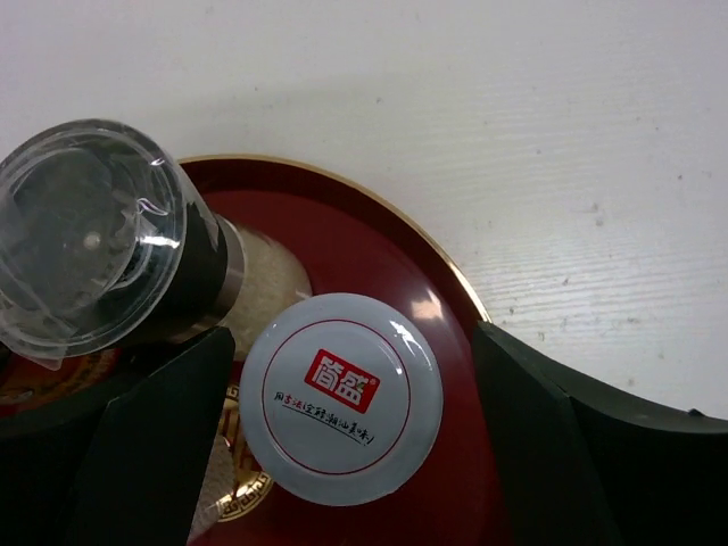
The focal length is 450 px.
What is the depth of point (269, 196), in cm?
25.0
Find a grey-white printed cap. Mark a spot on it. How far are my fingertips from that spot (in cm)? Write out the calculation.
Where the fingertips would meet: at (350, 335), depth ≈ 14.9 cm
Grey-white printed cap: at (338, 396), depth ≈ 13.1 cm
Ahead = object depth - fingertip depth = 13.1 - 14.9 = -1.8 cm
Right of the fingertips ≈ -0.3 cm
Down from the fingertips ≈ 1.6 cm
Distance = √(ahead² + right² + down²) = √((-1.8)² + (-0.3)² + 1.6²) = 2.4 cm
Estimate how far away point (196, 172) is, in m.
0.243
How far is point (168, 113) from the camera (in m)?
0.276
